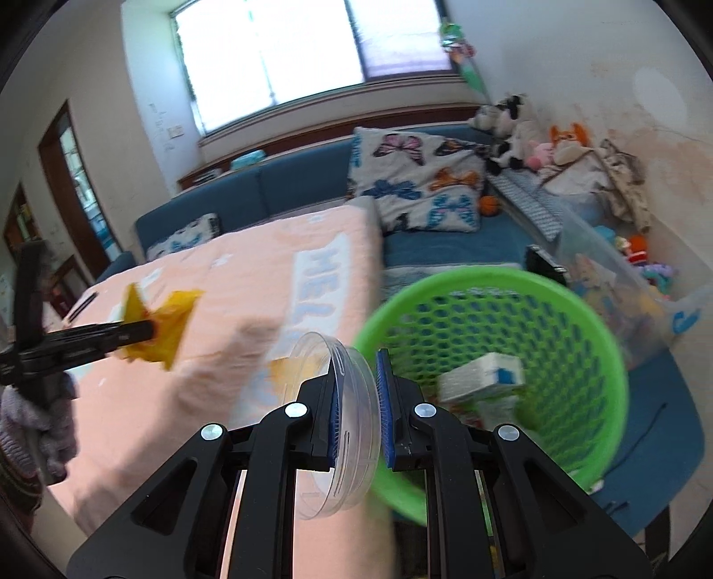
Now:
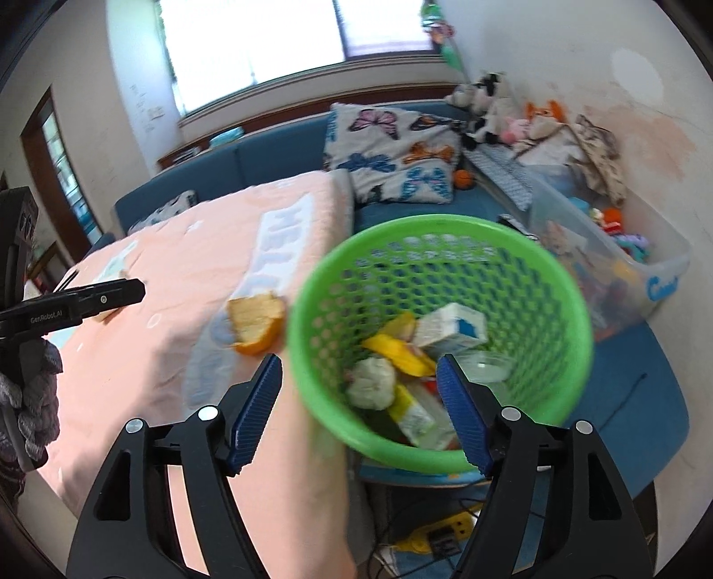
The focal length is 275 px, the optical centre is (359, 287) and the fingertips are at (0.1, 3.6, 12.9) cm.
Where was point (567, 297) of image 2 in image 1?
[607, 354]
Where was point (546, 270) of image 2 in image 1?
[588, 327]
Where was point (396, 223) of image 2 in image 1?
[443, 277]
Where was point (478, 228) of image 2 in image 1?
[523, 282]
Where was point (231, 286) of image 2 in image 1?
[269, 339]
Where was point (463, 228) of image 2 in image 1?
[508, 281]
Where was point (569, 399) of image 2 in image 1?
[605, 457]
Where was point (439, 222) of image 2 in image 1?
[485, 274]
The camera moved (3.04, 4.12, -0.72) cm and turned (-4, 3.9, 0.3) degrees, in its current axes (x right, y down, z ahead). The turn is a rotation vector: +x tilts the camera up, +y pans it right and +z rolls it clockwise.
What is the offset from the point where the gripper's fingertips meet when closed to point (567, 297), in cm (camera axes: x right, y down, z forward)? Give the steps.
Match in image 1: (607, 354)
Lens distortion: too large to triangulate
Depth ≈ 19.9 cm
Right of the camera ≈ 19.1 cm
Down from the camera ≈ 0.9 cm
Offset = (right, down, depth) - fingertips = (19.1, 0.9, 19.9) - (0.1, 3.6, 12.9) = (19.0, -2.7, 7.0) cm
Between the fingers? no
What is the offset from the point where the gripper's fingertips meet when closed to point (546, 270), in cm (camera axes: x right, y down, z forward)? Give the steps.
Match in image 1: (588, 327)
Lens distortion: too large to triangulate
Depth ≈ 23.1 cm
Right of the camera ≈ 18.8 cm
Down from the camera ≈ -1.7 cm
Offset = (right, down, depth) - fingertips = (18.8, -1.7, 23.1) - (0.1, 3.6, 12.9) = (18.7, -5.3, 10.2) cm
Between the fingers? no
